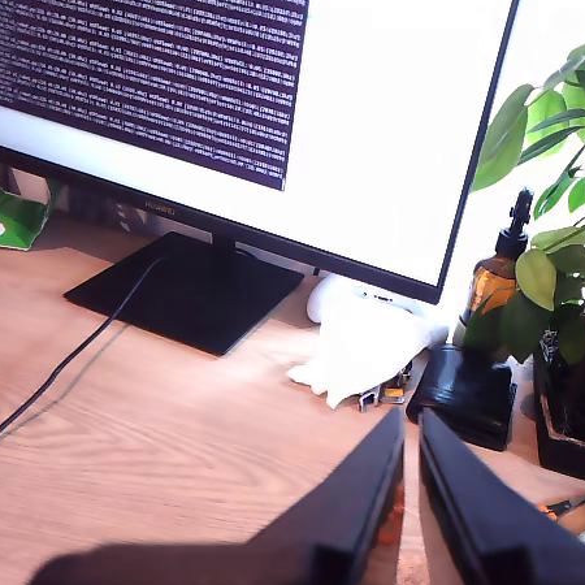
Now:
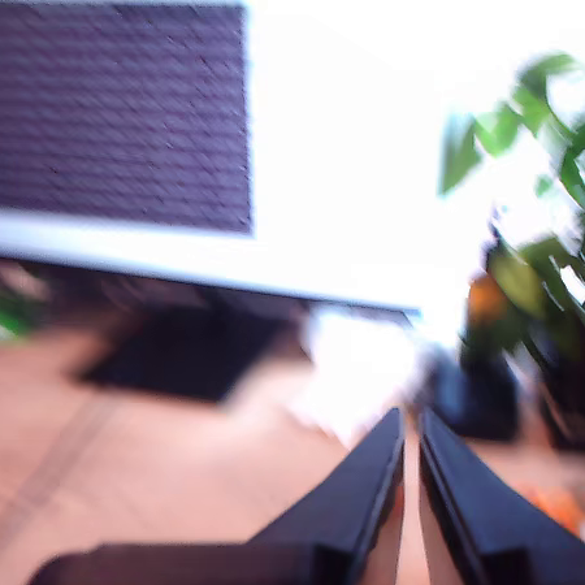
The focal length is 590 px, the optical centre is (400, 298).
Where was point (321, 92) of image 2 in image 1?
[379, 57]
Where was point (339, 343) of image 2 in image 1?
[347, 312]
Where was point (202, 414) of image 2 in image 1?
[199, 357]
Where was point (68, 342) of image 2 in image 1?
[75, 259]
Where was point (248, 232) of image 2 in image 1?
[278, 185]
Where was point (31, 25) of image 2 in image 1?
out of view
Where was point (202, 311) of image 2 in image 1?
[213, 253]
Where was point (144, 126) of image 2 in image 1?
[192, 58]
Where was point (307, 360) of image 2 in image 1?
[311, 322]
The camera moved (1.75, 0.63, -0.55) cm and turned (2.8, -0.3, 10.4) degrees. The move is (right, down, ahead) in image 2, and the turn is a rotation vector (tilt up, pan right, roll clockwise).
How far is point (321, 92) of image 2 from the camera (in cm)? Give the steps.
Same point in image 1: (379, 57)
Lens distortion: small
Corrected for the turn = (379, 57) rotated by (-2.8, 0.3, -10.4) degrees = (343, 97)
Shift in x = 343 − 321 = 22 px
Pixels from centre = 343 − 400 = -57 px
Depth = (focal length × move right − pixels from centre × move ahead) / shift = (590 × 1.75 − (-57) × (-0.55)) / 22 = (1032.5 − 31.35) / 22 = 1001.15 / 22 = 45.5 cm
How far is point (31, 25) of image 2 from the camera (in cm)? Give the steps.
Same point in image 1: out of view, so can't triangulate
Depth by eye ≈ 49.3 cm
